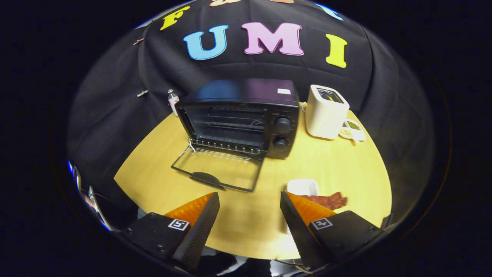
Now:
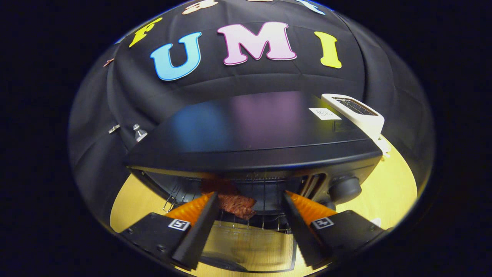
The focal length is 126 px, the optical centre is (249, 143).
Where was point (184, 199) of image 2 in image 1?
[201, 137]
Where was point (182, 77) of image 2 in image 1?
[210, 58]
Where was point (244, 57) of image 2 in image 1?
[261, 50]
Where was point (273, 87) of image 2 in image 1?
[281, 75]
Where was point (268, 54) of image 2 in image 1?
[280, 49]
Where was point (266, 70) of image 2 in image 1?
[276, 61]
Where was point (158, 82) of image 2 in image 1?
[188, 60]
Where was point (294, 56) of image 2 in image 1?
[302, 53]
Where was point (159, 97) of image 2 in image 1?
[188, 72]
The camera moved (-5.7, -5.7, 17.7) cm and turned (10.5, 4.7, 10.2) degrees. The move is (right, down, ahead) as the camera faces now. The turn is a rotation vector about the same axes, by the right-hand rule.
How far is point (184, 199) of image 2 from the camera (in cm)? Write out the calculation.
Match in image 1: (201, 137)
Lens distortion: too large to triangulate
Depth: about 23.4 cm
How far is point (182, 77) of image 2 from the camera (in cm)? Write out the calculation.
Match in image 1: (210, 58)
Lens distortion: too large to triangulate
Depth: about 48.8 cm
